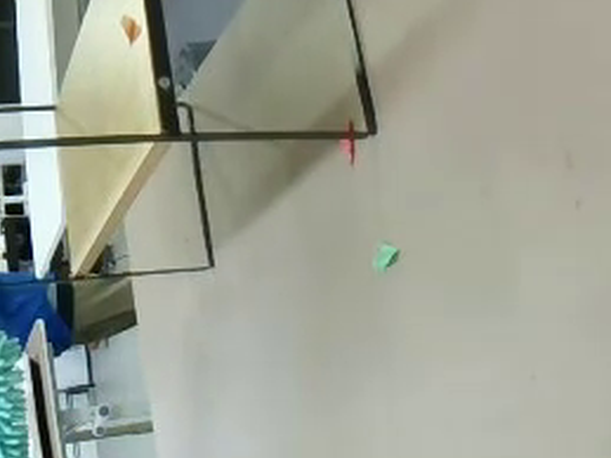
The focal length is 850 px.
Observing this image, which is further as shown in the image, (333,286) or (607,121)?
(333,286)

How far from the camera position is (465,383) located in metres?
0.532

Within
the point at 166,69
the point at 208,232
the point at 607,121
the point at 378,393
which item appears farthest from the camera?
the point at 208,232

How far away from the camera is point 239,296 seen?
899 mm

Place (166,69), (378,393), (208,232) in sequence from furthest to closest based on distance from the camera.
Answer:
(208,232) → (378,393) → (166,69)

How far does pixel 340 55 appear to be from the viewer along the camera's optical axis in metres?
0.664

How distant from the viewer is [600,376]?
1.376 ft

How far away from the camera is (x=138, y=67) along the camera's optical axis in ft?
1.957

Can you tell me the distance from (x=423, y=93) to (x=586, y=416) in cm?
24.2

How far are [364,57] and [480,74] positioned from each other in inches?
5.68

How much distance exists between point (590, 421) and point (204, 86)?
65.4 centimetres

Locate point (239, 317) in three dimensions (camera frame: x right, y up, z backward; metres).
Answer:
(-0.071, -0.094, -0.903)

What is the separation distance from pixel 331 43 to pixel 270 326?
0.291m

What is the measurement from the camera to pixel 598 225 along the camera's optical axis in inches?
16.56

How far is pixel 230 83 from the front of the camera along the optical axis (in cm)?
89.0

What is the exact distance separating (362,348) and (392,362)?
0.159 ft

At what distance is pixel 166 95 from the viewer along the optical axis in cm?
56.1

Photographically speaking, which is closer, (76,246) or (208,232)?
(76,246)

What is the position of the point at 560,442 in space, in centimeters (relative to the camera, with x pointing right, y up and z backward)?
(14.4, -11.7, -45.0)

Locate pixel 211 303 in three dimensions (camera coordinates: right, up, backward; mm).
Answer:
(-111, -86, -987)

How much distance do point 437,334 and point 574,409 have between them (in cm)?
13.7

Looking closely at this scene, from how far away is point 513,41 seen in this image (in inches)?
18.60
